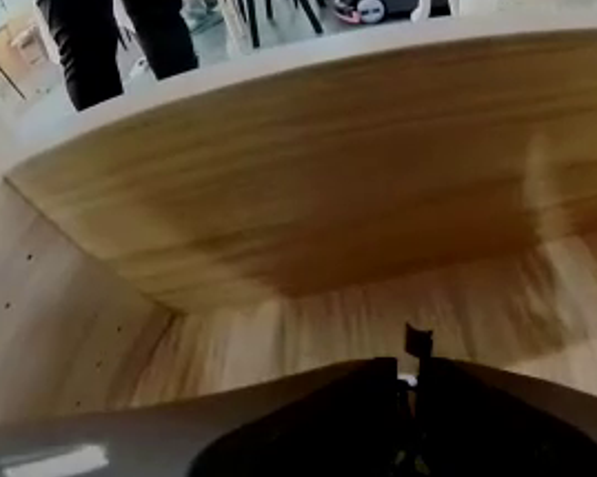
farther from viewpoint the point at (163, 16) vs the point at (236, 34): The point at (236, 34)
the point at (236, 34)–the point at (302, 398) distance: 187.2cm
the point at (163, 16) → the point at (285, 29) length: 94.3cm
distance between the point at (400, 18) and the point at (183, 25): 103.5cm
